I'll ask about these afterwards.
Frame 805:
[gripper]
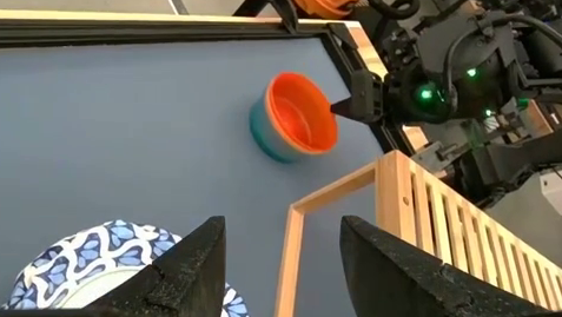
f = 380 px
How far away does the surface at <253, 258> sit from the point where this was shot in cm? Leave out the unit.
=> 43.4
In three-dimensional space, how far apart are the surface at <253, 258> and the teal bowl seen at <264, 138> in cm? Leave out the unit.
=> 16.0
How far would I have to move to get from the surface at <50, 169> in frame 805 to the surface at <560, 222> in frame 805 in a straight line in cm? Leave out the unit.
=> 432.6
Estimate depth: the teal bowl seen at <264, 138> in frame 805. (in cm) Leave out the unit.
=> 50.9
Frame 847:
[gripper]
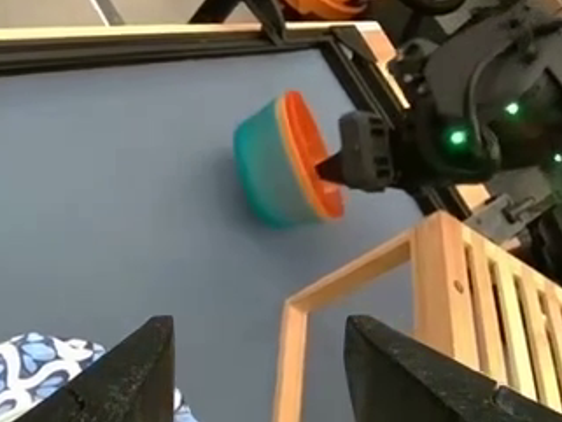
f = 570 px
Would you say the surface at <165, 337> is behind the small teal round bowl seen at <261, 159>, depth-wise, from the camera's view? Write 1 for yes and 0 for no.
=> 0
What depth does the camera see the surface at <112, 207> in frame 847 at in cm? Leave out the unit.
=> 43.6
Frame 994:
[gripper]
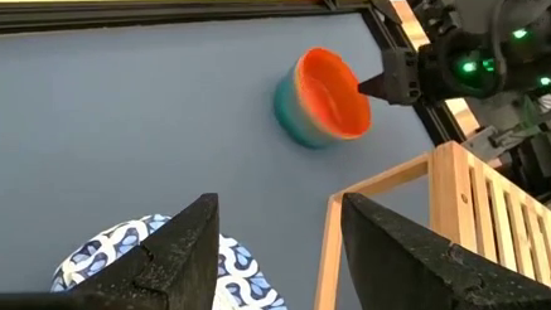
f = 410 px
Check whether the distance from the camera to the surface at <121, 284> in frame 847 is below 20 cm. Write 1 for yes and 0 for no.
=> 0
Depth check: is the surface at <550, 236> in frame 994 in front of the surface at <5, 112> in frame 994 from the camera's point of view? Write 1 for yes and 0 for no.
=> 0
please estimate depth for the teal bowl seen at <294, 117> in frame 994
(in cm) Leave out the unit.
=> 49.3
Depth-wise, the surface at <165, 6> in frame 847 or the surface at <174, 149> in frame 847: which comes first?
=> surface at <174, 149> in frame 847
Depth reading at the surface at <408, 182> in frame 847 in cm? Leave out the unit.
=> 47.2
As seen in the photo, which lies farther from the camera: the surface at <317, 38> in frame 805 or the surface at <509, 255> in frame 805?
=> surface at <317, 38> in frame 805
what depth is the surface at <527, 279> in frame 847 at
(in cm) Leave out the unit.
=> 42.7
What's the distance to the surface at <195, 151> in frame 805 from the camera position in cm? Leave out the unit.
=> 44.7
